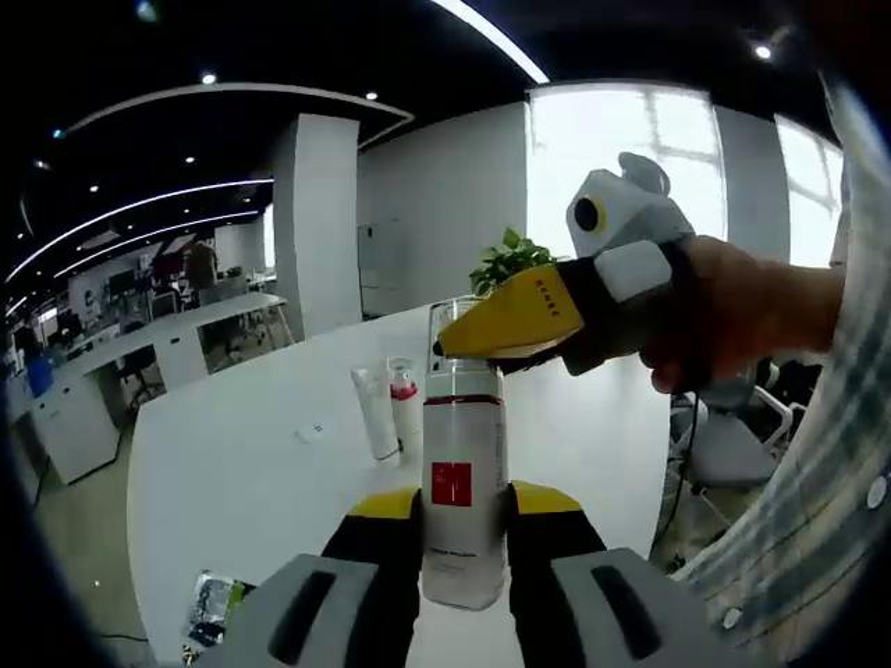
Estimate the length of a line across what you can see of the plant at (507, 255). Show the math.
True span ≈ 28.8 cm
Edge pixels: (469, 275), (533, 243)
Span in the image = √((533 − 469)² + (275 − 243)²) = 72 px
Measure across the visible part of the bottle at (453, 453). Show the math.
True span ≈ 2.9 cm
Edge pixels: (423, 453), (506, 453)
Span in the image = 506 − 423 = 83 px
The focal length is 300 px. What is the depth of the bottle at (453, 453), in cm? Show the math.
Depth = focal length × true span ÷ span in the image = 300 × 2.9 ÷ 83 = 10.5 cm
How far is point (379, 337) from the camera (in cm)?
103.9
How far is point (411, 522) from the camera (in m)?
0.082
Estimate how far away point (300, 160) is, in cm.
194.3
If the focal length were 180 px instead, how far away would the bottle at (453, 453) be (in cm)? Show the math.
Depth = focal length × true span ÷ span in the image = 180 × 2.9 ÷ 83 = 6.3 cm
